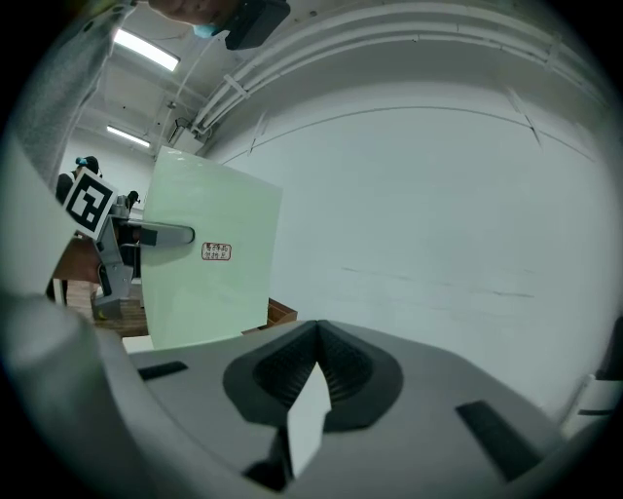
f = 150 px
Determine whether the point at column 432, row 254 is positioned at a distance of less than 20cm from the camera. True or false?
false
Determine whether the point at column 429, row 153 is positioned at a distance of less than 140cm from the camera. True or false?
true
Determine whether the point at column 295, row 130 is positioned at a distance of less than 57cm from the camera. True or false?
false
